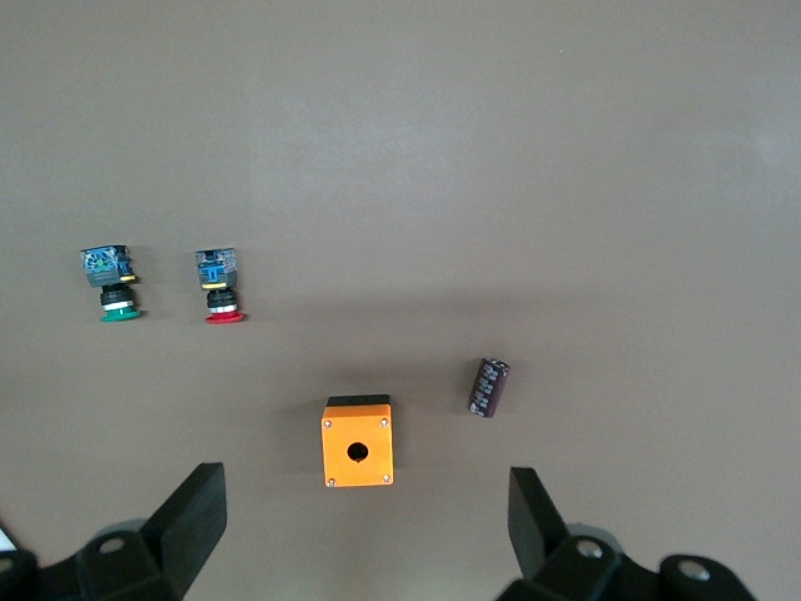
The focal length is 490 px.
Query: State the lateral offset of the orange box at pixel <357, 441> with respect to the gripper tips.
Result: Roughly 0.034m left.
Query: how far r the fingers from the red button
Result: It's 0.389m.
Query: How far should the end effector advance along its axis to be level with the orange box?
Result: I'd say 0.331m.
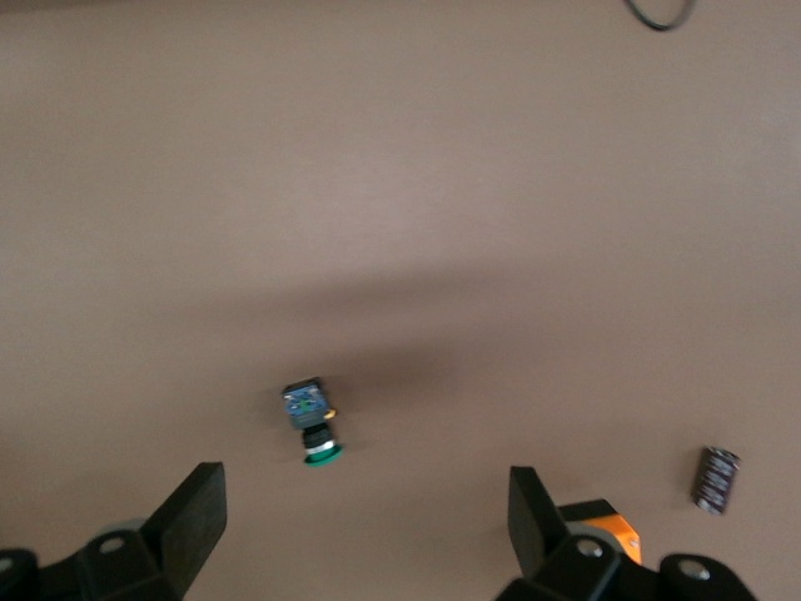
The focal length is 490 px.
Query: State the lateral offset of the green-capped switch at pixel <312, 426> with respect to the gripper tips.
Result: Roughly 0.074m left.
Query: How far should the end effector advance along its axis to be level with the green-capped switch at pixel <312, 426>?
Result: I'd say 0.291m.
